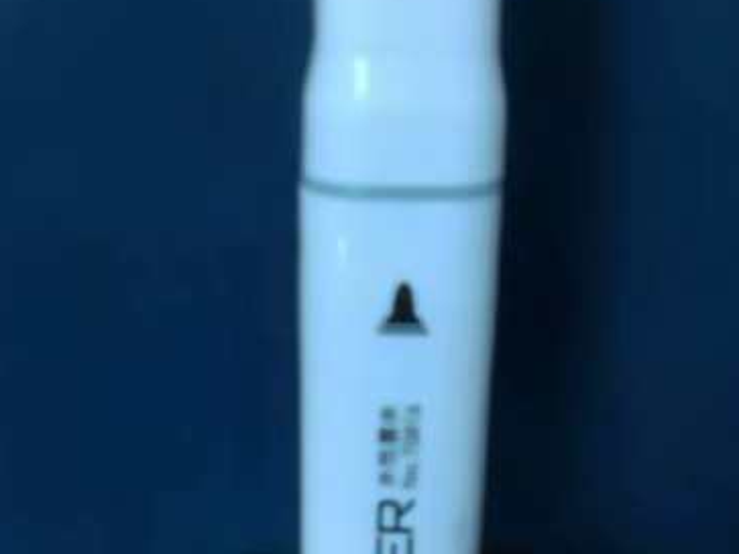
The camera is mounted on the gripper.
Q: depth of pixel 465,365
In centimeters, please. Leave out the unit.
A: 10
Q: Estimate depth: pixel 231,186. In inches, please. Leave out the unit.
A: 6
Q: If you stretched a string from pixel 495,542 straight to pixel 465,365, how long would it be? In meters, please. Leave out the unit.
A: 0.07
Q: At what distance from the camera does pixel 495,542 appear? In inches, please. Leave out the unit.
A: 6
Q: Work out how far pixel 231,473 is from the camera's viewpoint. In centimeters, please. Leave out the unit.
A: 16
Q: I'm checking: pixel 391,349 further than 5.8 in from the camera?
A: Nope.
